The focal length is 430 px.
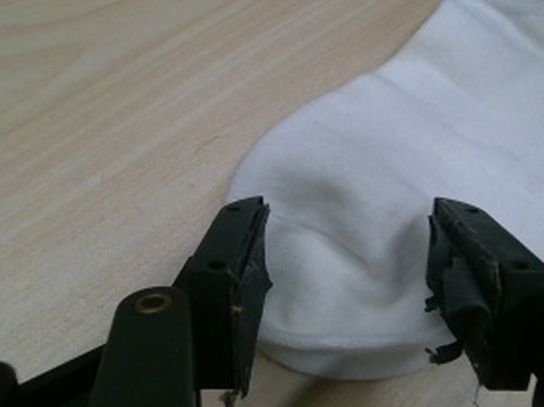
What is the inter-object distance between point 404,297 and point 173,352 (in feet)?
0.181

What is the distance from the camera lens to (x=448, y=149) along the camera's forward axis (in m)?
0.121

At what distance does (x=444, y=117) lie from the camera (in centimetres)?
13.0

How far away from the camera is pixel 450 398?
0.101m

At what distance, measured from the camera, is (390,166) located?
0.112m

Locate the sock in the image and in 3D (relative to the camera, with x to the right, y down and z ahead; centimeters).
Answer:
[448, 153], at (5.1, -1.5, 12.0)

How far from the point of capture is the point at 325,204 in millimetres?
104

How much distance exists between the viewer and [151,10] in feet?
0.538

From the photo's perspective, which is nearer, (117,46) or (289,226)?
(289,226)

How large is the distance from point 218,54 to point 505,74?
101 mm

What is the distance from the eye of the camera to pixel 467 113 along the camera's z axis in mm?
132

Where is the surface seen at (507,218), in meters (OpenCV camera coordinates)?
(0.063, 0.004, 0.108)

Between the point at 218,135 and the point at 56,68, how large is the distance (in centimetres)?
6.0

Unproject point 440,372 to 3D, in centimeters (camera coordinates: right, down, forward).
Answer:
(4.2, 4.2, 10.2)

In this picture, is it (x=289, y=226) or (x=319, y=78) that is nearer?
(x=289, y=226)

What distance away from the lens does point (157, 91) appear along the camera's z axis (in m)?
0.145

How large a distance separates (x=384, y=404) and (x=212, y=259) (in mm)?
60

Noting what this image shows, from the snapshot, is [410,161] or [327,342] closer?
[327,342]
